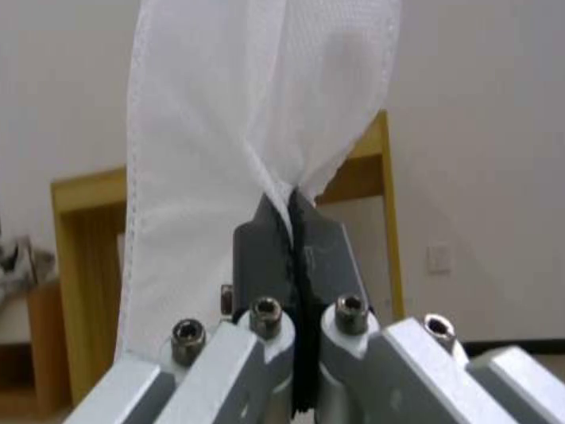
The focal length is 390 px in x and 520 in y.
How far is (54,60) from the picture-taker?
5.860ft

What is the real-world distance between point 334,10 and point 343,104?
0.026 m

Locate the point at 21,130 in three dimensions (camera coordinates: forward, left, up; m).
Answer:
(1.845, 1.327, 0.314)

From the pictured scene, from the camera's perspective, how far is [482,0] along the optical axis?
155.9 cm

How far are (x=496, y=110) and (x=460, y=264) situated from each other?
47.1 centimetres

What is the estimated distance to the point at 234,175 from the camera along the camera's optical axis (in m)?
0.150

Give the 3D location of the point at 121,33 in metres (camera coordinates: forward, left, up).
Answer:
(1.713, 0.743, 0.619)

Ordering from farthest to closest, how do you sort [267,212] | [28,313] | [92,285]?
[92,285], [28,313], [267,212]

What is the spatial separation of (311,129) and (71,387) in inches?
65.98

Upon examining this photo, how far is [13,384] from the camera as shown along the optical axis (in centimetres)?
136.2

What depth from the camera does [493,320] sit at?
160.9 cm

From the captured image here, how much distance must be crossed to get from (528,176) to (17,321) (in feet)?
6.326

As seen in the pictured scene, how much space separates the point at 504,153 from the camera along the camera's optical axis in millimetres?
1574

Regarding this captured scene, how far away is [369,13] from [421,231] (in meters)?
1.616

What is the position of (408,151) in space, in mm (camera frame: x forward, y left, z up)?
(1658, -522, 189)

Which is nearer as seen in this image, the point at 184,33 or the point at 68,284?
the point at 184,33

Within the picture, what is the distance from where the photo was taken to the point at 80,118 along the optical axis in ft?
5.831

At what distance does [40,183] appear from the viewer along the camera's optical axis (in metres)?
1.837

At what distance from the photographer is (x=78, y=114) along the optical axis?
5.831 feet

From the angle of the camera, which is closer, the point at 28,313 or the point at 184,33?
the point at 184,33

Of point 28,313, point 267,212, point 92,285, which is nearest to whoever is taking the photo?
point 267,212

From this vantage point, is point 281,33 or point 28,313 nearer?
point 281,33

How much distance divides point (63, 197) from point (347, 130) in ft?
4.521
